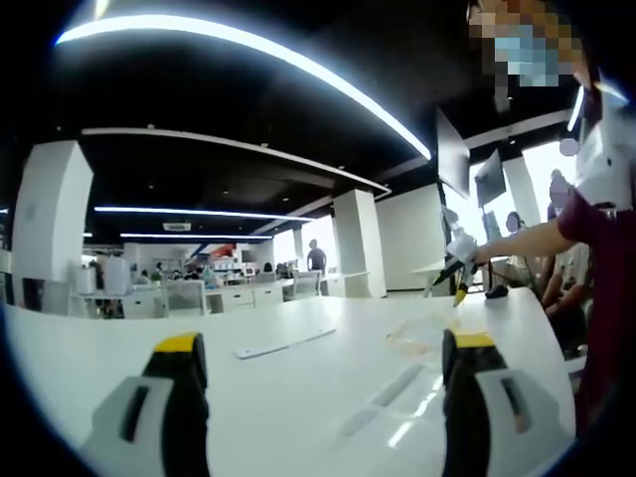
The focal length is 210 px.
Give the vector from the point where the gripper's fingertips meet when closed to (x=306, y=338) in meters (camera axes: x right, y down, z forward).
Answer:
(-0.039, 0.237, 0.417)

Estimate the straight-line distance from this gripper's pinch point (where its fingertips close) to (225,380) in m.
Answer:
0.321

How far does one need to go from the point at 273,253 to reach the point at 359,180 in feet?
11.548

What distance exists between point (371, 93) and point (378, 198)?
13.600 feet

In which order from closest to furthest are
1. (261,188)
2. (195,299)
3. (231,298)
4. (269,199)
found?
(195,299)
(231,298)
(261,188)
(269,199)

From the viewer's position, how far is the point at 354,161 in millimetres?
4278

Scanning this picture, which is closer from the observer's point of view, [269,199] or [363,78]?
[363,78]

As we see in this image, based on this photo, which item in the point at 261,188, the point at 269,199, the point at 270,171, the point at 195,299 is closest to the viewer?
the point at 195,299

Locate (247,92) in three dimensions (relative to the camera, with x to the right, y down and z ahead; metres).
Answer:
(-0.951, -1.875, 2.087)

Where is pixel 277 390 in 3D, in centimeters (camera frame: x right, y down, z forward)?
(-7.2, 25.2, 26.9)

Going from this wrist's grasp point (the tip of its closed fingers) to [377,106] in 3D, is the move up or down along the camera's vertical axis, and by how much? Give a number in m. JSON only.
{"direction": "up", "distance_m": 1.446}

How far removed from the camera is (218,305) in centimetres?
230.8

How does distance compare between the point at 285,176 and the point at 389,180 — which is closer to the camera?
the point at 285,176

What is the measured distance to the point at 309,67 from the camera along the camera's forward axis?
50.57 inches

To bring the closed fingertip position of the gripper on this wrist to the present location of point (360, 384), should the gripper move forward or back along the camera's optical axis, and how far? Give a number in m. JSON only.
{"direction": "forward", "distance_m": 0.149}

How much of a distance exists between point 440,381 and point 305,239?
663.8 centimetres

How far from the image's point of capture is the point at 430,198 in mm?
5091

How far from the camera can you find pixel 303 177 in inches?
180.90

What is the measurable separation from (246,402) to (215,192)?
5325mm

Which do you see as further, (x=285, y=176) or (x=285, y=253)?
(x=285, y=253)

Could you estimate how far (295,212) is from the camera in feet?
22.521

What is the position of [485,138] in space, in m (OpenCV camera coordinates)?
(3.151, -1.895, 2.687)

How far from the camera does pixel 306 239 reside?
6.807 m

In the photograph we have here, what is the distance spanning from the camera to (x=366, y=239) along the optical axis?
17.540 feet

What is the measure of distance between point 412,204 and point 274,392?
5951 mm

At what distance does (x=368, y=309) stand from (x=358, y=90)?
189.2 centimetres

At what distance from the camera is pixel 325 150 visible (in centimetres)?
378.1
